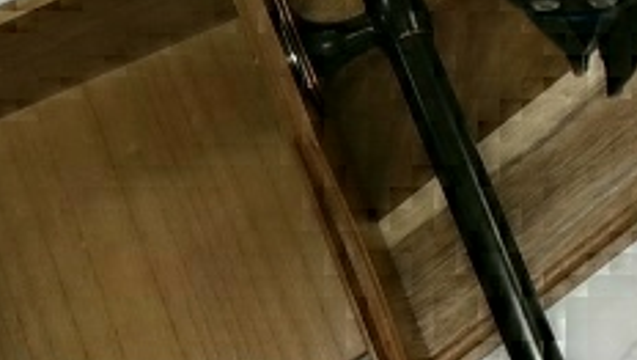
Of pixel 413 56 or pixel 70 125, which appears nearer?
pixel 413 56

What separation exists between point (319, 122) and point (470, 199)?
0.248ft

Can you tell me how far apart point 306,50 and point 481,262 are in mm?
124

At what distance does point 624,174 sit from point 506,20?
0.103 m

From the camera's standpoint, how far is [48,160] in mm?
470

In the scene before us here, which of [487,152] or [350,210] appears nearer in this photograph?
[350,210]

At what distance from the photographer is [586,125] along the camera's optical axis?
427 mm

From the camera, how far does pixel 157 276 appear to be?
0.446 metres

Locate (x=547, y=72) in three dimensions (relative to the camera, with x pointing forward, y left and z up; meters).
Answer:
(0.435, -0.119, 0.056)

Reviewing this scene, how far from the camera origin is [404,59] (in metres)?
0.388

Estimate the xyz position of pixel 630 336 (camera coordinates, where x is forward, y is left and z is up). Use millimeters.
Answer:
(423, -162, -81)

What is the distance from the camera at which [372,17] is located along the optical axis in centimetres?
40.0

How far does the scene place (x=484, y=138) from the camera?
44.0 cm

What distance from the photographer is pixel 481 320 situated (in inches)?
16.68

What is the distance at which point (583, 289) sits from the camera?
1.416ft

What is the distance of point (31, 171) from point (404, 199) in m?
0.196

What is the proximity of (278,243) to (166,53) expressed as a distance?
0.388 ft

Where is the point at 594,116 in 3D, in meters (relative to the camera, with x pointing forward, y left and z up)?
(0.427, -0.142, 0.033)

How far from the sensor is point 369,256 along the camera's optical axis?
362mm

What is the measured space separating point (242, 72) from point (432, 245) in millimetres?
133
